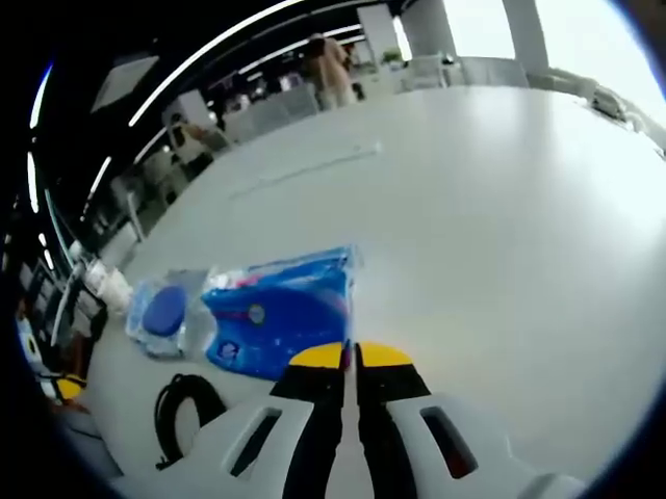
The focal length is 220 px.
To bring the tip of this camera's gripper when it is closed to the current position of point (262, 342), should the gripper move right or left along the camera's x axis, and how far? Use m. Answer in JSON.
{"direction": "left", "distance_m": 0.067}

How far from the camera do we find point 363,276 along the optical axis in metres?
0.170

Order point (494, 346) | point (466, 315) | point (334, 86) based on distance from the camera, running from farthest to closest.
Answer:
1. point (334, 86)
2. point (466, 315)
3. point (494, 346)

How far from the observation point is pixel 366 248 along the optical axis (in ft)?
0.620

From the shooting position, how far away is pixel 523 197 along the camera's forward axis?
0.546 feet

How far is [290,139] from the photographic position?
1.907ft

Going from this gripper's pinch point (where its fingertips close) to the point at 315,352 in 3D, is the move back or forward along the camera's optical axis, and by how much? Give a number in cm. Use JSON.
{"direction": "back", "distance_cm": 3.7}

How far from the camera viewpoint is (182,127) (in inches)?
86.42

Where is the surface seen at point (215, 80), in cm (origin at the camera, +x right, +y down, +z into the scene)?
(-196.0, -255.1, 230.7)

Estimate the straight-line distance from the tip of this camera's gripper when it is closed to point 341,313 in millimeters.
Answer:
18

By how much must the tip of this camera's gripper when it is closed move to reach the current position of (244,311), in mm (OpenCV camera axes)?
(-82, -6, 16)

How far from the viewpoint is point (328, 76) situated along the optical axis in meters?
1.908

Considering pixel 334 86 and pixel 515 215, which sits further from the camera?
pixel 334 86

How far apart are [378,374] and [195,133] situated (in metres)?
3.421

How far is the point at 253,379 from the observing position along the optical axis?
0.131 m

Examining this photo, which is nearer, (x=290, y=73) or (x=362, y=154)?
(x=362, y=154)

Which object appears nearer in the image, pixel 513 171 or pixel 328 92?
pixel 513 171

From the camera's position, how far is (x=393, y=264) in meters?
0.168

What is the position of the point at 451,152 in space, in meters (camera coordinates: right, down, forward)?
(0.153, -0.129, 0.264)

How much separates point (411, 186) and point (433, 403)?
8.62 inches

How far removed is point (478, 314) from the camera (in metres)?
0.117

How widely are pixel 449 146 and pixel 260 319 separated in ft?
1.069

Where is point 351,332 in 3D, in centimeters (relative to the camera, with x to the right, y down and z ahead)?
(0.6, 5.7, 13.6)

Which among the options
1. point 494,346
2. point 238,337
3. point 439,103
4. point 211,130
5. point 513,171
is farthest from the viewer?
point 211,130

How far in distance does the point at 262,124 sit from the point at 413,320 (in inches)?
42.59

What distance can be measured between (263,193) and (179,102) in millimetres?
3849

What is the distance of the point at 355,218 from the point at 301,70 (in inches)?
128.66
